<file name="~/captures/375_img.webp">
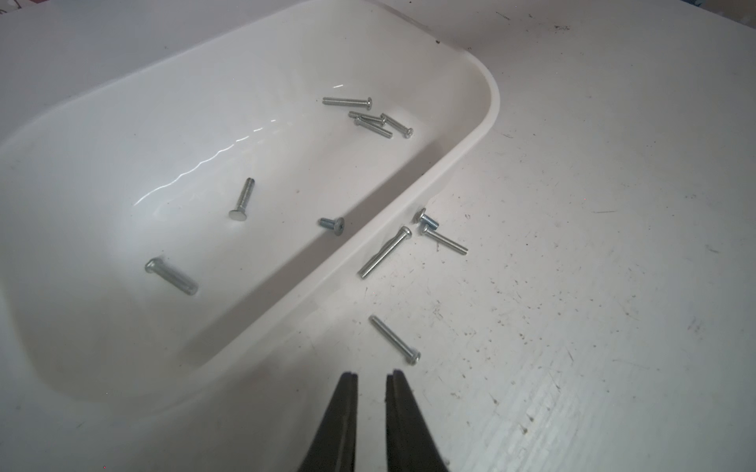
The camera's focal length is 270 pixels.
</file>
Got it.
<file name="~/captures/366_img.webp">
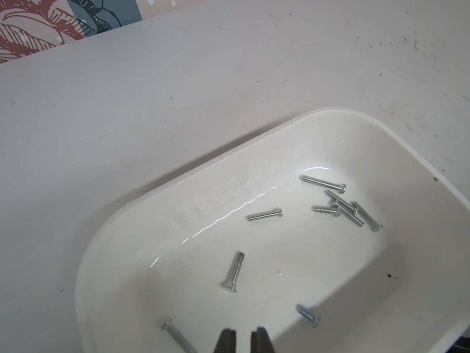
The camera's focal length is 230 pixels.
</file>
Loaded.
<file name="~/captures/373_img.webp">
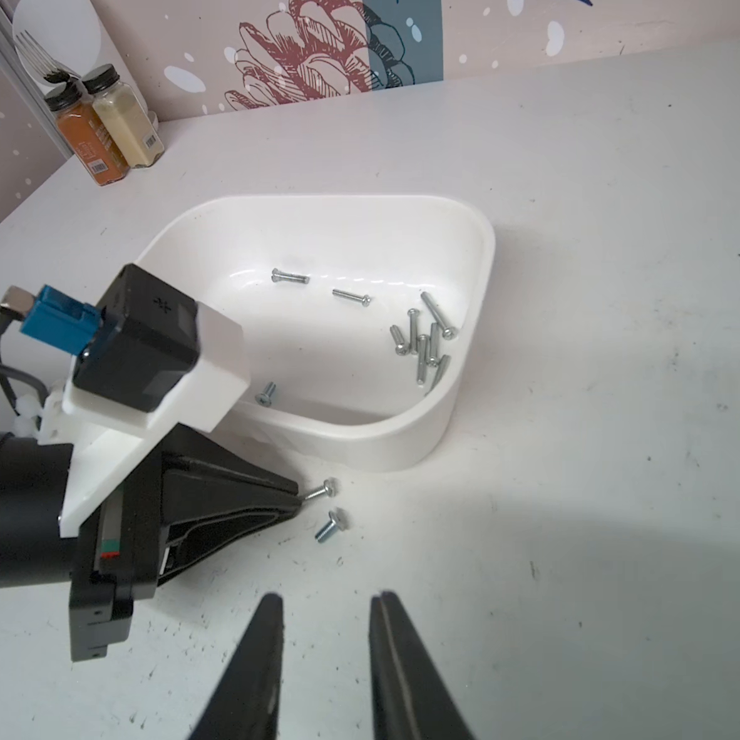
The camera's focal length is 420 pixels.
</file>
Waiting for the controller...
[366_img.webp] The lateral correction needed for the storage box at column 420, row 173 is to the right.
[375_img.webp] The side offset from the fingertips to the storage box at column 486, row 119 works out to 6 cm to the right.
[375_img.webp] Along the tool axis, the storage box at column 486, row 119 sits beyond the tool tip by 9 cm.
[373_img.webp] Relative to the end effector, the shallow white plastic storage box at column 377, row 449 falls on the right.
